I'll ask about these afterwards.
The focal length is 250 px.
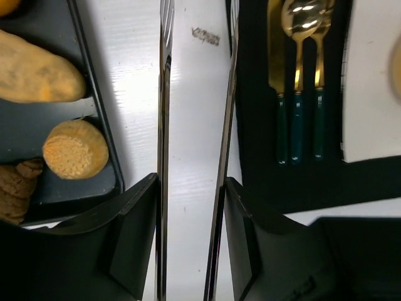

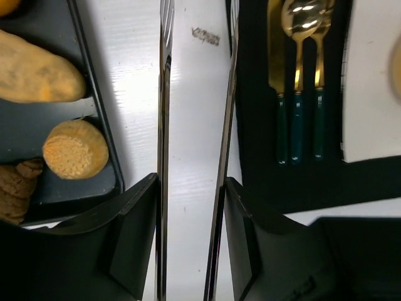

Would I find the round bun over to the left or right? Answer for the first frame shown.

Left.

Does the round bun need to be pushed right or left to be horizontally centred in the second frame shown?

Right.

